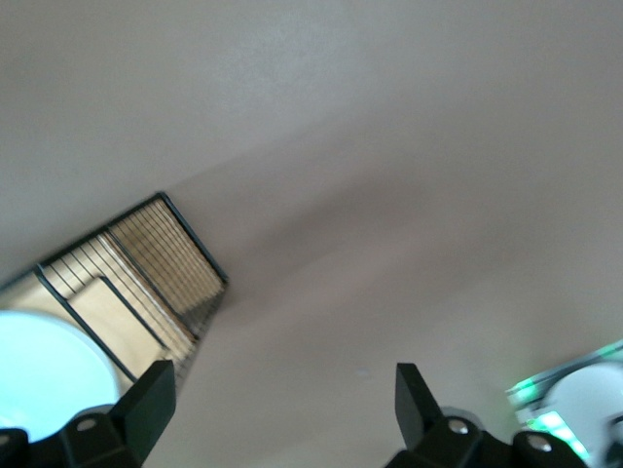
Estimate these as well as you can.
- measured fingertip distance to the light blue plate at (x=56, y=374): 14.2 inches
